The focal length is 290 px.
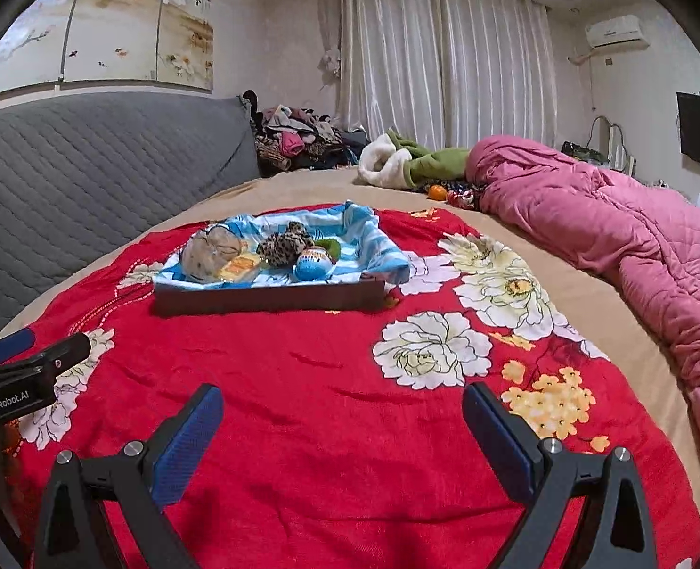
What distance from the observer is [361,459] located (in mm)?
156

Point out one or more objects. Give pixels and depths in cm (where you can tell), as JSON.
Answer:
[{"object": "leopard-print scrunchie", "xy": [284, 248], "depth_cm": 40.0}, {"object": "blue round toy", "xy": [313, 264], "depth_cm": 35.2}, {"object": "small yellow packet", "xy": [240, 268], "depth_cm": 38.2}, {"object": "dark brown tray", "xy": [272, 298], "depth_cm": 32.5}, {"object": "pink duvet", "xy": [607, 217]}, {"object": "beige fluffy scrunchie", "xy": [211, 255], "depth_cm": 38.2}]

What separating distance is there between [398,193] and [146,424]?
0.978 m

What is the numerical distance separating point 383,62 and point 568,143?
81.44 inches

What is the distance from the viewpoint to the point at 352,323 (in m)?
0.301

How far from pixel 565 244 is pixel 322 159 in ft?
5.636

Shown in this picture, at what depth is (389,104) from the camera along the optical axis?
2256mm

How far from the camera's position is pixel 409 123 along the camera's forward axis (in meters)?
2.295

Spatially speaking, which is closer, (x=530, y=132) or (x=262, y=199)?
(x=262, y=199)

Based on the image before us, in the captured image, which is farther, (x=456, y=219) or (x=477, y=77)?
(x=477, y=77)

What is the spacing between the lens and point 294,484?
0.137 meters

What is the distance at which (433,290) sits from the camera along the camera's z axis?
34.5cm

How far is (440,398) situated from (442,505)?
90 mm

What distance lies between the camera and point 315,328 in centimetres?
29.4

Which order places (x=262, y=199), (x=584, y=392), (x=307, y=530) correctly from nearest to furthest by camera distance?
(x=307, y=530) → (x=584, y=392) → (x=262, y=199)

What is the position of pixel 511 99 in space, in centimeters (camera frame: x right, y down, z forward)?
(157.4, -182.8, 207.2)

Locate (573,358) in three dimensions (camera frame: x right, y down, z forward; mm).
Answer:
(212, 65, 207)

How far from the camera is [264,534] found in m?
0.106
